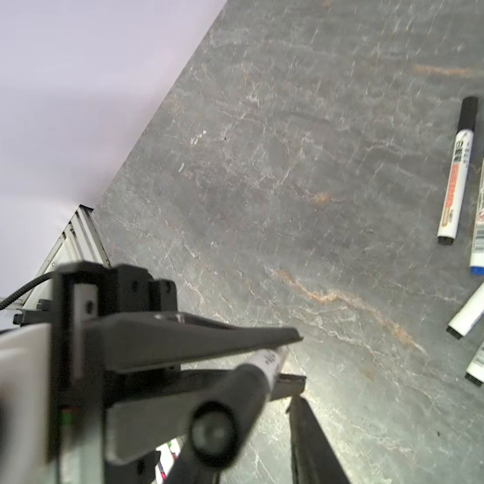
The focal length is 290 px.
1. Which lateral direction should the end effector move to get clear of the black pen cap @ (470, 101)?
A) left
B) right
A)
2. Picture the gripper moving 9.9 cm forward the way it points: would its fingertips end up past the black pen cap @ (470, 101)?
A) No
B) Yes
A)
